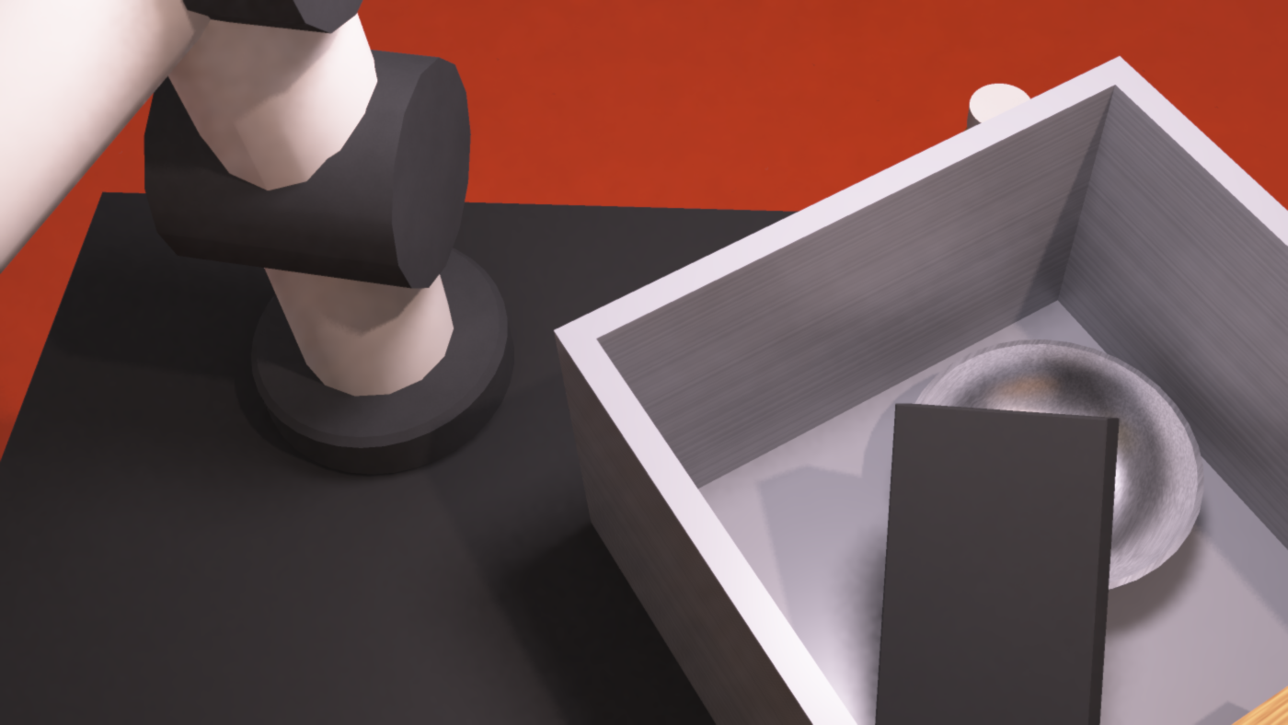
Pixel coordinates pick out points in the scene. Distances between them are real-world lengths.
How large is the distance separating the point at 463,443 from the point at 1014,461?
30.5cm

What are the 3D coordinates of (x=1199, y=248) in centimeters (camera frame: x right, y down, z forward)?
(25.6, -5.2, 70.2)

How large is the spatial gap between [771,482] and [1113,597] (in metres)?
0.177

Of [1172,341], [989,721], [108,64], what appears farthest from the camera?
[1172,341]

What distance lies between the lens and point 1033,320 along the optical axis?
0.834 meters

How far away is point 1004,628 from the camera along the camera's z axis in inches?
25.12

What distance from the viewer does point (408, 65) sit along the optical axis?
2.190 ft

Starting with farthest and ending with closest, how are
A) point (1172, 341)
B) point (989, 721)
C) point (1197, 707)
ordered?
point (1172, 341)
point (1197, 707)
point (989, 721)

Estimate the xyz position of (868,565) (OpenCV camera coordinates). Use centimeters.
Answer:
(11.2, 10.1, 75.7)

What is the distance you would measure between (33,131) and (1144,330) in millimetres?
532

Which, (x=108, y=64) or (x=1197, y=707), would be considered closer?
(x=108, y=64)

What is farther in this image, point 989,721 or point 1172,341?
point 1172,341

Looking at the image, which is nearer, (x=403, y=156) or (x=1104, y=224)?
(x=403, y=156)

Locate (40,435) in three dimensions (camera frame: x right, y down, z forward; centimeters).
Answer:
(-33.3, 4.0, 83.7)

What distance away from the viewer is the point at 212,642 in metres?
0.759

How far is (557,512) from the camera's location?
31.04 inches

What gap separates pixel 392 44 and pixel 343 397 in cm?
121.0

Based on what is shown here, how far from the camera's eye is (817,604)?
2.449 feet

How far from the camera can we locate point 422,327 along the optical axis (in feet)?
2.540

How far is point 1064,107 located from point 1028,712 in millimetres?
273

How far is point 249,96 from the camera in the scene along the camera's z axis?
60.3cm

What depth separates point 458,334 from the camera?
2.671ft

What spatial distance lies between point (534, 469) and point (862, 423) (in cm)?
17.5
